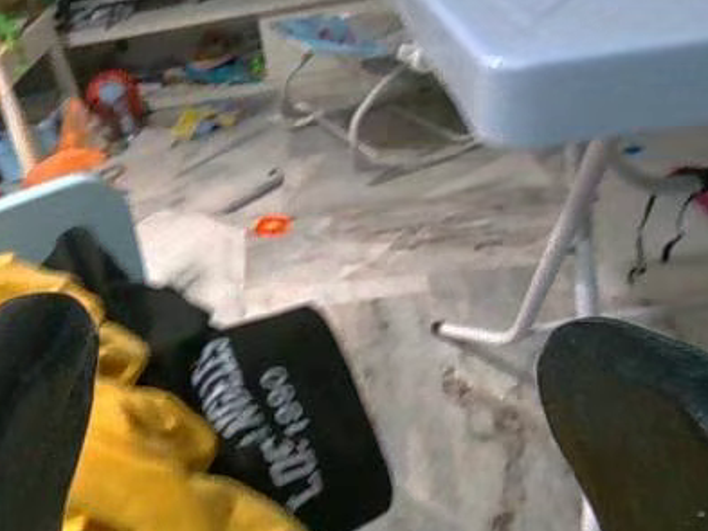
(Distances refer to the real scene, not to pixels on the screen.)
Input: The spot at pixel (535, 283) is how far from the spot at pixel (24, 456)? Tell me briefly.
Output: Just about 910 mm.
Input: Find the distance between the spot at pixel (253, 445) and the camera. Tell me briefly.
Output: Depth: 357 mm.
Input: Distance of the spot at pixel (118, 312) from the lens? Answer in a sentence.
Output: It's about 441 mm away.
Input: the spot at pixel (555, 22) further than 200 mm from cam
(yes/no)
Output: yes
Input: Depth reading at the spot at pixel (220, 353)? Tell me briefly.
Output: About 413 mm.
